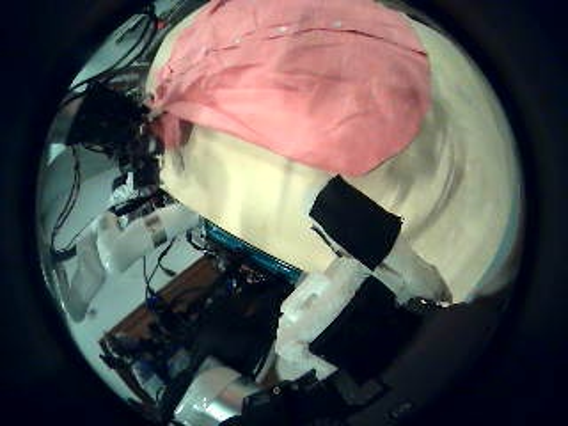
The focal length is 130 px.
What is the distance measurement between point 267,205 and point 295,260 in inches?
4.20

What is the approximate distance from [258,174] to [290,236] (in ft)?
0.353

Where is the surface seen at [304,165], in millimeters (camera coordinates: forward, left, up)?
(161, -31, 54)

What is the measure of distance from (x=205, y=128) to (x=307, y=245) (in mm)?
276

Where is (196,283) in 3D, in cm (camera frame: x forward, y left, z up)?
(123.2, 93.6, -83.1)

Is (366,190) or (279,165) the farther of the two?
(279,165)

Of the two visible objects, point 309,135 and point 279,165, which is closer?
point 309,135

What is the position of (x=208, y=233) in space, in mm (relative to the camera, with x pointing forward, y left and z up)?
(404, 232, -79)

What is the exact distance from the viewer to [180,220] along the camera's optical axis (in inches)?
12.82

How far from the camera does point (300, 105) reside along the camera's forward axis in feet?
0.438

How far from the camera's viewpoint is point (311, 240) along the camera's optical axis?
0.639 feet

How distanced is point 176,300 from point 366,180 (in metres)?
0.836

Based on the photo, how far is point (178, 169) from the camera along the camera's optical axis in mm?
286

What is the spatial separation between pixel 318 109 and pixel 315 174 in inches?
3.12

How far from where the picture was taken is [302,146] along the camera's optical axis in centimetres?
15.1

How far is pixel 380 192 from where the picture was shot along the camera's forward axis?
132mm

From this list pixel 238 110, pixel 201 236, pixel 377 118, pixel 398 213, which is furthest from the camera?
pixel 201 236

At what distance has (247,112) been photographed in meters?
0.164

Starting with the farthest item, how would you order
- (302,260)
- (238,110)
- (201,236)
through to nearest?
(201,236)
(302,260)
(238,110)

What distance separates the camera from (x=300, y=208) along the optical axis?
7.24 inches

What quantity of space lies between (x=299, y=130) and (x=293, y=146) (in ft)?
0.068

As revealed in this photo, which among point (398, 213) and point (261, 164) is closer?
point (398, 213)

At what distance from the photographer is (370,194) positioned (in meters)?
0.138
